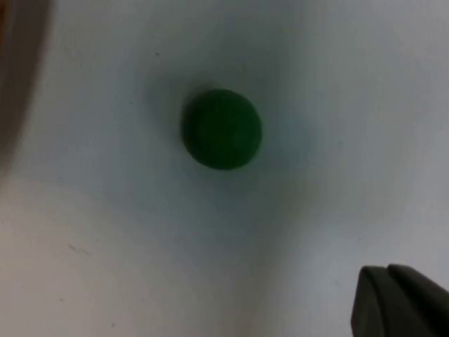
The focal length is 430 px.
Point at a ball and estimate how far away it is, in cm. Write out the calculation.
Pixel: (222, 128)
Edge pixels: (180, 129), (262, 129)
Apparent size = 262 − 180 = 82 px
True size ≈ 4.6 cm
Depth = focal length × true size / apparent size = 430 × 4.6 / 82 = 24.1 cm
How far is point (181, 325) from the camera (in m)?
0.268
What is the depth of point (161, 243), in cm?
26.5
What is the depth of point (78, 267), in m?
0.271
